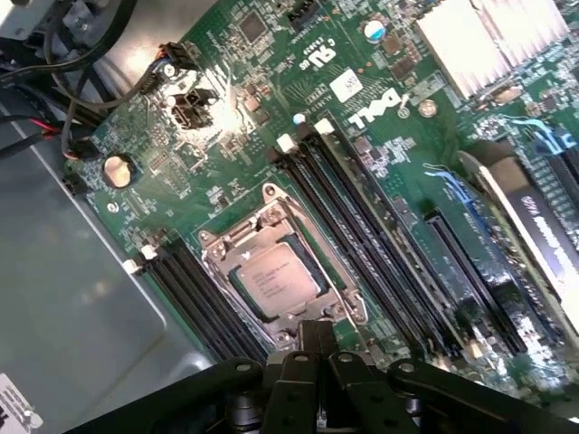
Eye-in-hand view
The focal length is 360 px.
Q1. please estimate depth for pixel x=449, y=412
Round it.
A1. 9 cm

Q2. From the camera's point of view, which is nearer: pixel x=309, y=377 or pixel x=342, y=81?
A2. Pixel x=309, y=377

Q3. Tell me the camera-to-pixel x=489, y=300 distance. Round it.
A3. 19 cm

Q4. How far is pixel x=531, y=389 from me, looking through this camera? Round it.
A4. 20 cm

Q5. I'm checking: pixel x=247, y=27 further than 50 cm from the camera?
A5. Nope

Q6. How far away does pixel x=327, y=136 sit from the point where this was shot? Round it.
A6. 17 cm

